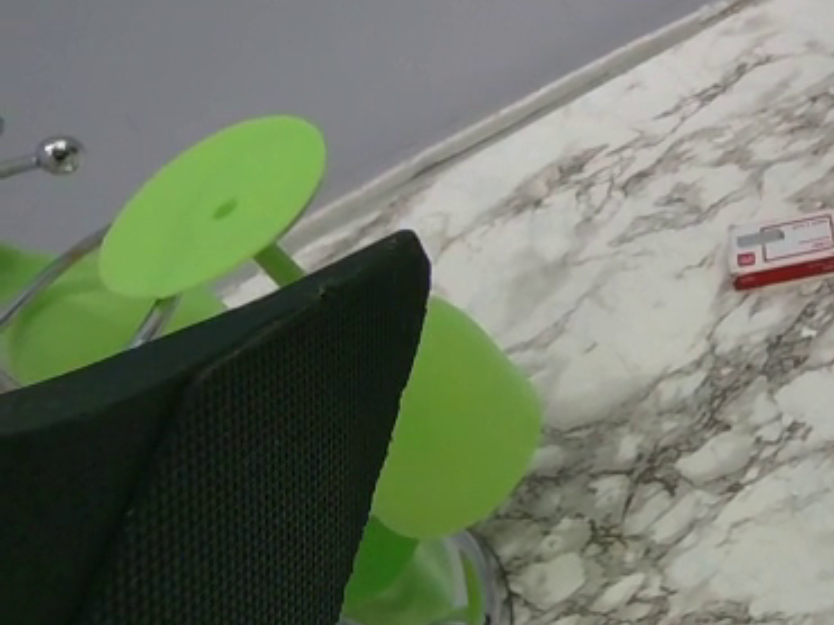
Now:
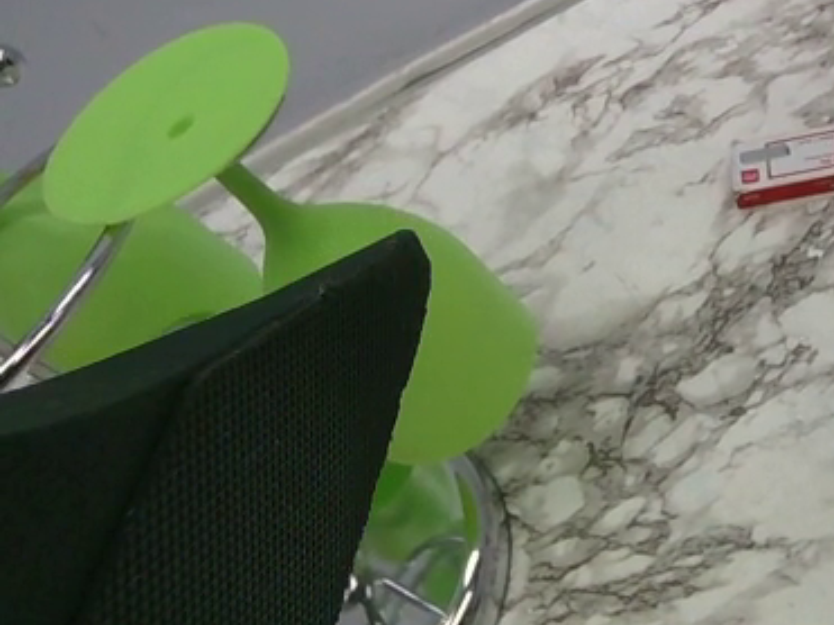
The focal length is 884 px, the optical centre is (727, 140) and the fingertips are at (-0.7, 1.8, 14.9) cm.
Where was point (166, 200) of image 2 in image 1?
[209, 276]
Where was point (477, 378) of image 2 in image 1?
[483, 452]
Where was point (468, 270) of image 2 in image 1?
[476, 344]
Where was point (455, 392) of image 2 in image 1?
[460, 468]
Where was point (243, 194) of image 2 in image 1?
[275, 273]
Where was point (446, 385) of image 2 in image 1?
[452, 459]
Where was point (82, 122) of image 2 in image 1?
[135, 205]
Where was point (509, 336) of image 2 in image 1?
[515, 407]
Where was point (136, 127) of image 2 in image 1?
[183, 209]
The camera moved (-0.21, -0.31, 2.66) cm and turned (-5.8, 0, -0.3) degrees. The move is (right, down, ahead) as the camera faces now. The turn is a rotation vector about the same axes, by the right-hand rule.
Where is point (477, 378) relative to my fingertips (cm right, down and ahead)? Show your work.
Match in image 1: (483, 452)
Lens distortion: small
With the camera's turn undone = (483, 452) rotated by (5.8, 0, 0.3) degrees = (489, 353)
Shift in y = 353 - 378 = -25 px
Pixels from centre = 353 - 140 = 213 px
Depth = (focal length * move down - pixels from centre * move ahead) / shift = (884 * (-0.31) - 213 * 2.66) / (-25) = (-274.04 - 566.58) / (-25) = -840.62 / (-25) = 33.6 cm
Right of the camera = (x - centre x) * depth / focal length = (477 - 727) * 33.6 / 884 = -9.5 cm
Down from the camera = (y - centre y) * depth / focal length = (378 - 140) * 33.6 / 884 = 9.0 cm
Offset = (right, down, depth) - fingertips = (-9.5, 9.0, 33.6) - (-0.7, 1.8, 14.9) = (-8.8, 7.2, 18.7) cm
Is that point where the fingertips would close? no
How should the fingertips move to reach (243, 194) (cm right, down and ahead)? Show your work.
Match in image 1: (275, 273)
Lens distortion: small
With the camera's turn undone = (275, 273) rotated by (5.8, 0, 0.3) degrees = (279, 180)
Shift in x = 279 - 243 = 36 px
Pixels from centre = 279 - 727 = -448 px
Depth = (focal length * move right - pixels from centre * move ahead) / shift = (884 * (-0.21) - (-448) * 2.66) / 36 = (-185.64 - (-1191.68)) / 36 = 1006.04 / 36 = 27.9 cm
Right of the camera: about -15.5 cm
Down from the camera: about 1.7 cm
Offset = (right, down, depth) - fingertips = (-15.5, 1.7, 27.9) - (-0.7, 1.8, 14.9) = (-14.8, -0.1, 13.0) cm
Is that point where the fingertips would close? no
